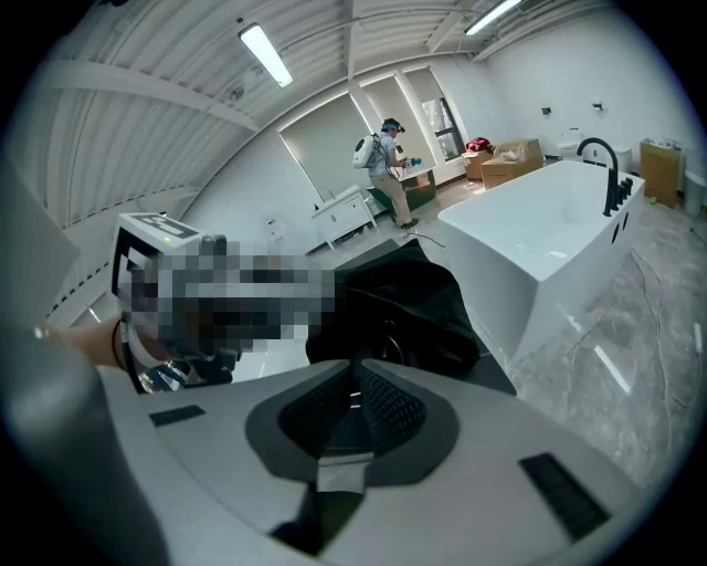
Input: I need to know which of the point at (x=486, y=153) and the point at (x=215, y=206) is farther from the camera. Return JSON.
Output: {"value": "point at (x=215, y=206)"}
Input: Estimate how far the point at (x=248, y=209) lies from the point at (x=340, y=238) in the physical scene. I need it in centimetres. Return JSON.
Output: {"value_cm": 212}
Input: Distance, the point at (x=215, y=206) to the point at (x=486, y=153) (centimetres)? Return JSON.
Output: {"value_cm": 548}
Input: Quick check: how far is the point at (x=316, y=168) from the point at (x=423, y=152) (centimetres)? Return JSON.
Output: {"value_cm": 227}
